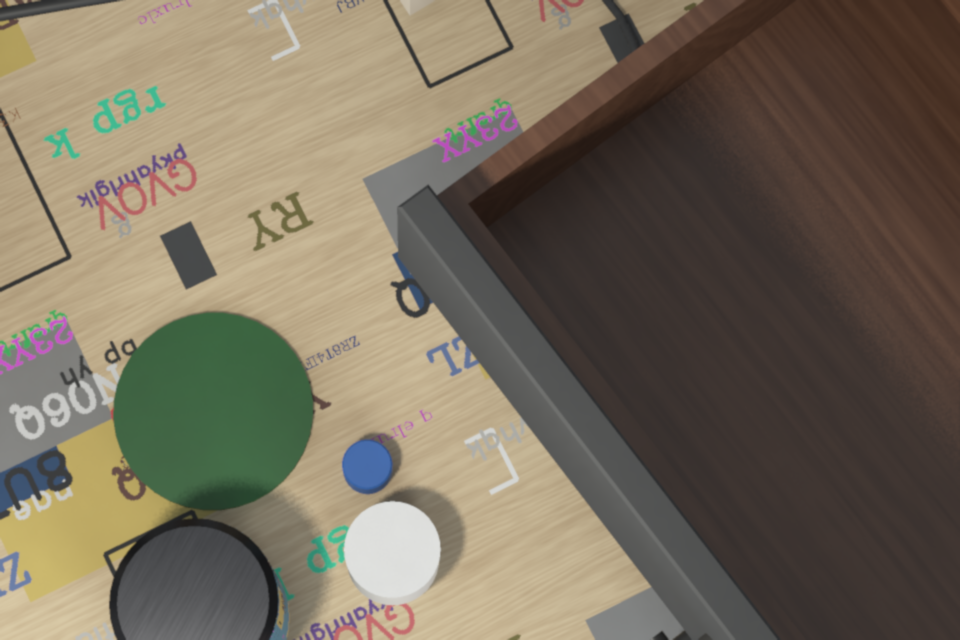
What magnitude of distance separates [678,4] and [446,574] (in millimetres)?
311

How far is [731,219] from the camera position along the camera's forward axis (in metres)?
0.836

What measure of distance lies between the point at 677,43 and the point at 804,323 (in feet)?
0.358

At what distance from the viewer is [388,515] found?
1.156 m

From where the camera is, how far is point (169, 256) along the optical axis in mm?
1222

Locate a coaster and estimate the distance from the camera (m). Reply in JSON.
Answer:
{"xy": [213, 411], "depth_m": 1.204}

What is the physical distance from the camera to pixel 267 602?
1.082 meters

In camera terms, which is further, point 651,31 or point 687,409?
point 651,31

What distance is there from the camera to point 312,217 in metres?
1.228

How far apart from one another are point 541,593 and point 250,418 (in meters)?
0.164

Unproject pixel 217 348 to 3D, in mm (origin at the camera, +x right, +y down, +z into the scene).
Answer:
(-128, 14, 1210)

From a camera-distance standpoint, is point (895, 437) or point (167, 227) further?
point (167, 227)

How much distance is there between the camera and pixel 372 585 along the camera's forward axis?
1149mm

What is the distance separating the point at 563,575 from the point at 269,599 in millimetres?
175

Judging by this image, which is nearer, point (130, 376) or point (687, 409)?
point (687, 409)

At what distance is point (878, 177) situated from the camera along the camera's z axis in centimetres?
84.1

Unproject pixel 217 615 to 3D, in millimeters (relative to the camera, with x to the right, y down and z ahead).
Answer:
(-114, 129, 1080)

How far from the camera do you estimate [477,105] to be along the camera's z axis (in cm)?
124.2
